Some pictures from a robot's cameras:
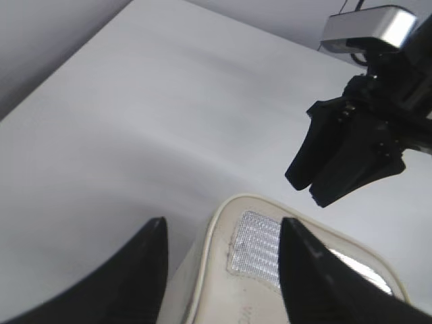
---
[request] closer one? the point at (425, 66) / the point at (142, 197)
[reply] point at (425, 66)
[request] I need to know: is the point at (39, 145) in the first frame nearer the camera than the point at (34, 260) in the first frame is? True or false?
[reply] false
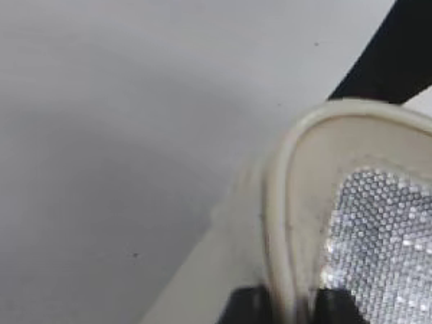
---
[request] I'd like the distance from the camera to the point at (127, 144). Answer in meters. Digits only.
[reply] 0.288
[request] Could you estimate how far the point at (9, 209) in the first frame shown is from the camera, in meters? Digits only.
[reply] 0.336
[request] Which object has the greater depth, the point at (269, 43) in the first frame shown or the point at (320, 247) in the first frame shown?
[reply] point at (269, 43) in the first frame shown
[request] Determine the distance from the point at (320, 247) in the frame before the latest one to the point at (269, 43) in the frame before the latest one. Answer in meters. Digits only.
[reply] 0.616
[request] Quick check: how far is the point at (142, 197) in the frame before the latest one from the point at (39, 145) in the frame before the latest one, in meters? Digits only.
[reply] 0.136
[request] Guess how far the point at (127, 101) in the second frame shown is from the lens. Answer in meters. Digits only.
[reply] 0.296
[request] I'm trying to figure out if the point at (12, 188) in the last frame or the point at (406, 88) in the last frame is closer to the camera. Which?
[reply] point at (406, 88) in the last frame
